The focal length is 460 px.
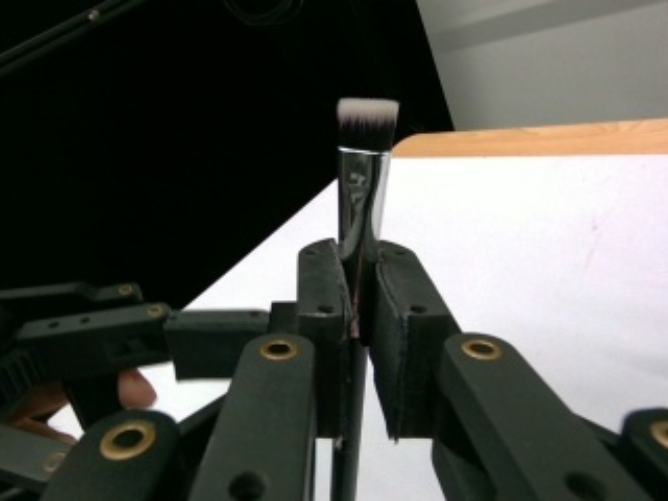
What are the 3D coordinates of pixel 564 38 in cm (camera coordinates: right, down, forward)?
(68.2, -62.8, 136.5)

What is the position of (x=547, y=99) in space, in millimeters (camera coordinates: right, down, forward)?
(705, -499, 1520)

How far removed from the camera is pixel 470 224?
16.26 inches

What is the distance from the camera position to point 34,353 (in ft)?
0.454

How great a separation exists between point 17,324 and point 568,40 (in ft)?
5.226

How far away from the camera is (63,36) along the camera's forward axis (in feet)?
3.345

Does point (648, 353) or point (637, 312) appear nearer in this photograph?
point (648, 353)

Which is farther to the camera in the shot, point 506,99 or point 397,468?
point 506,99

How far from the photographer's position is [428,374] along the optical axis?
0.080 metres

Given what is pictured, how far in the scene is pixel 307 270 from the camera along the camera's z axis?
0.309ft

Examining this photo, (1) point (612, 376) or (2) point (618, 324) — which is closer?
(1) point (612, 376)

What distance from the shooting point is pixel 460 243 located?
397 millimetres

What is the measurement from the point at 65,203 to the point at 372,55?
104.8 centimetres

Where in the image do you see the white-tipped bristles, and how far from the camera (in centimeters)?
(368,115), 8.5 centimeters

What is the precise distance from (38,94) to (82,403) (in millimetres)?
1106

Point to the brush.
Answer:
(364, 188)

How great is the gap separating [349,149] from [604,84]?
1.592 m

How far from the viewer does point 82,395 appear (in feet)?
0.523

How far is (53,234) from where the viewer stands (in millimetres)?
1063
